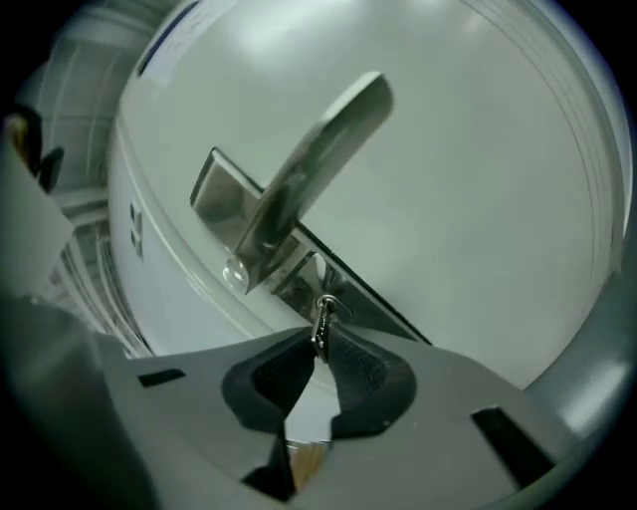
Estimate how far from the lens point 386,326 is. Reply in plain English.
About 12.9 centimeters from the camera.
Distance from camera to point 361,244 minus distance to point 411,346: what is it? Reply in plain English.
Point 361,244 is 5.3 centimeters farther back.
Point 340,243 from point 361,244, distance? Reply in plain English.
I'd say 1.7 centimeters.
how far between point 411,346 and point 281,162
Reply in plain English.
I'd say 15.2 centimeters.
How far off is point 338,214 from whoever took this picture? Reply in plain English.
Around 11.5 centimeters.
